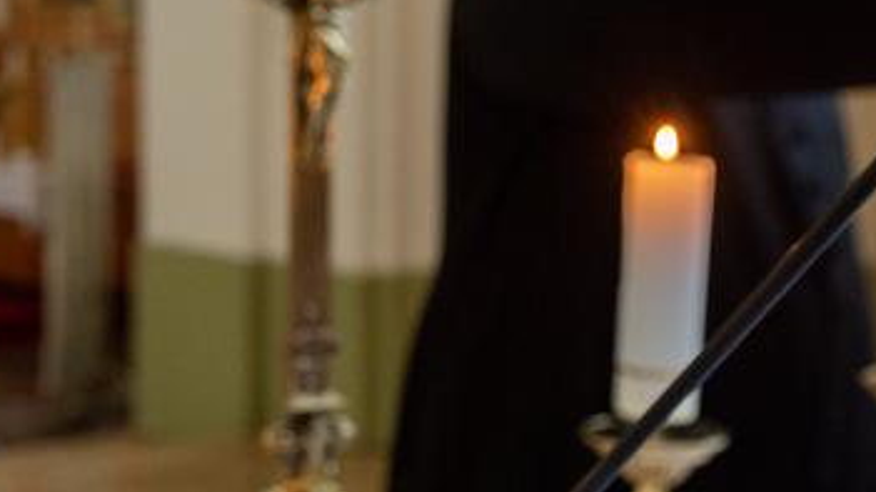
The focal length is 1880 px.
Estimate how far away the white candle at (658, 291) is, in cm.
140.6
